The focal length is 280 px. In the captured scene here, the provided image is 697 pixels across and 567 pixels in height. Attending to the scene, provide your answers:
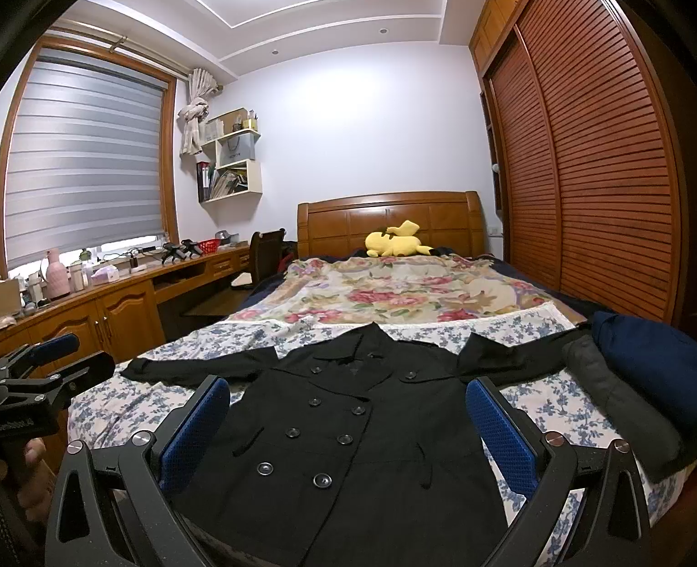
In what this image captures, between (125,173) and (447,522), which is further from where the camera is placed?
(125,173)

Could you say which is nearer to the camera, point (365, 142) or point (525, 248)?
point (525, 248)

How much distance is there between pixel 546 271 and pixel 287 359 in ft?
3.98

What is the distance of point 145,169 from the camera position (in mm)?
1530

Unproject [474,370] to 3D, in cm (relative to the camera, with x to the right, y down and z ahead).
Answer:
(20.8, 14.0, 42.8)

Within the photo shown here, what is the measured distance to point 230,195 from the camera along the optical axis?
2.03 meters

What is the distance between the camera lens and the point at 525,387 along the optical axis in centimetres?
36.4

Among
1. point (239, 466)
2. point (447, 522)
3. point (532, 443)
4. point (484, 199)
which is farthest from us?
point (484, 199)

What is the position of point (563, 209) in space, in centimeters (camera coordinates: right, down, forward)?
(88.0, -31.5, 90.9)

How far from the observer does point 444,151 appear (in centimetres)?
185.0

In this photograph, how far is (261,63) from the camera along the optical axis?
1960 millimetres

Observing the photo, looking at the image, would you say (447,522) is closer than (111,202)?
Yes

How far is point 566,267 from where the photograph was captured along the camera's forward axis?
3.083 feet

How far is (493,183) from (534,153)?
0.74m

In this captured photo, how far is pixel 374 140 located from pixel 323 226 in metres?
0.75

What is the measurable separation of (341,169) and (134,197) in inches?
59.16

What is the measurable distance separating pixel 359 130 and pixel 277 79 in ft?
3.08

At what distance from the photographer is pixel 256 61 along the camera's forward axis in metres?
1.92

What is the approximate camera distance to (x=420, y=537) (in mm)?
166

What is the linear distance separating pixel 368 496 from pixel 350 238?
6.006 ft

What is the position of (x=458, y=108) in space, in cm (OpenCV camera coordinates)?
(82.0, -131.4, 175.2)

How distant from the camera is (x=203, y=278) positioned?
1576 mm

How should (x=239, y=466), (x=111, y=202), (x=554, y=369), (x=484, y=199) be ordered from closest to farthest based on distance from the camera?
(x=239, y=466)
(x=554, y=369)
(x=111, y=202)
(x=484, y=199)
